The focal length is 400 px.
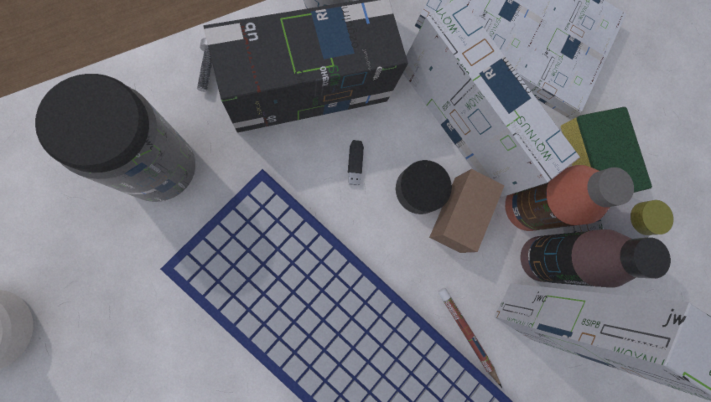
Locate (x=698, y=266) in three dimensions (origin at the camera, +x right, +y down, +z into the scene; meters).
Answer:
(0.385, 0.074, 0.453)

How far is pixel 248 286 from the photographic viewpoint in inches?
14.49

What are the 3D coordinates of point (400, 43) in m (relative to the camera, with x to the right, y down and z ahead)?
(0.039, -0.136, 0.348)

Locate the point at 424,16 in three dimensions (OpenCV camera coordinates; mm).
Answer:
(74, -197, 430)

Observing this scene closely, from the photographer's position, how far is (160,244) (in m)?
0.379

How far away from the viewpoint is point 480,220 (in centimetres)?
38.2

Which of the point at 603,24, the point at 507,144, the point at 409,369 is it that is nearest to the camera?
the point at 507,144

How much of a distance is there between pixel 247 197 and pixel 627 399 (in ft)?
1.445

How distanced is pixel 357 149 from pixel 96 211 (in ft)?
0.832

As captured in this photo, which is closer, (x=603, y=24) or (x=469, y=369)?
(x=469, y=369)

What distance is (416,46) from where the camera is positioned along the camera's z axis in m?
0.385

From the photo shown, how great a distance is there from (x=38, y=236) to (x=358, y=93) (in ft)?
1.053

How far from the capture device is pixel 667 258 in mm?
296

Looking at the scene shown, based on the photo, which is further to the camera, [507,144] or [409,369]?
[409,369]

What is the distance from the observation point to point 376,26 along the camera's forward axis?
34.7 centimetres

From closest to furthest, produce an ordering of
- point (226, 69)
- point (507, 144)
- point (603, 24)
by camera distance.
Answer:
point (226, 69) → point (507, 144) → point (603, 24)

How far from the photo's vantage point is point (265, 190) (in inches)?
15.07

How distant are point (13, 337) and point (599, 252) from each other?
47.8 cm

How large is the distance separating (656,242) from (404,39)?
1.003ft

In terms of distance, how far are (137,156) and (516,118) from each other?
29.7 centimetres

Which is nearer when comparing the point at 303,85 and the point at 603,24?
the point at 303,85

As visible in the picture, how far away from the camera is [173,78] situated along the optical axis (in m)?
0.404

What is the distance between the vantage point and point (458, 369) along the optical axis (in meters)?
0.383
